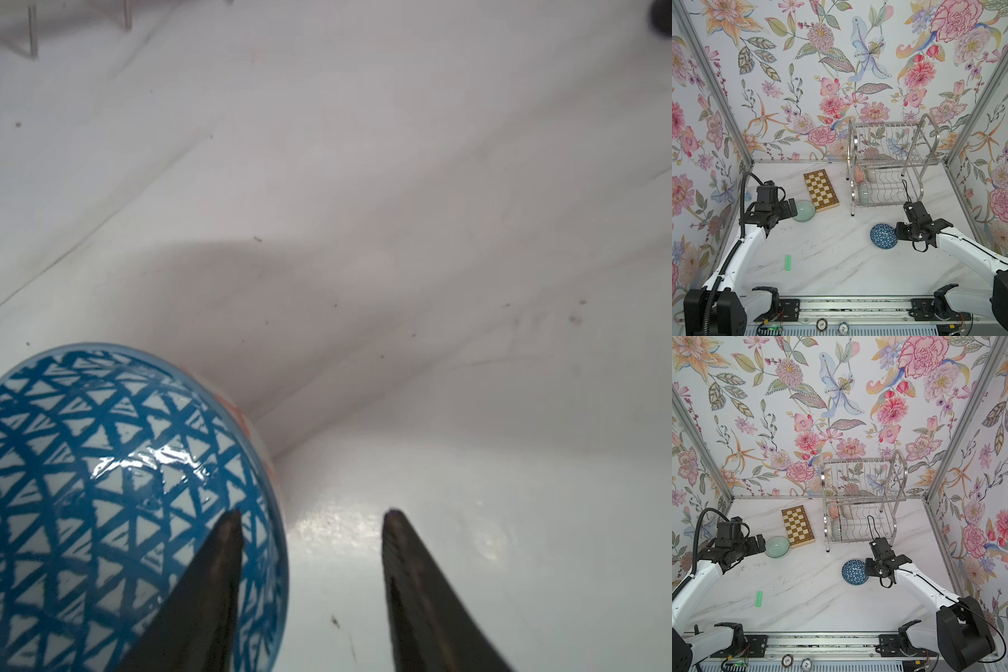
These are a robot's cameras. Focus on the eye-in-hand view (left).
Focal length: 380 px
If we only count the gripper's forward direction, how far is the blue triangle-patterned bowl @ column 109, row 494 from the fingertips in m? 0.047 m
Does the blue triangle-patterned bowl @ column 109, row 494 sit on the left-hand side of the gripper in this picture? Yes
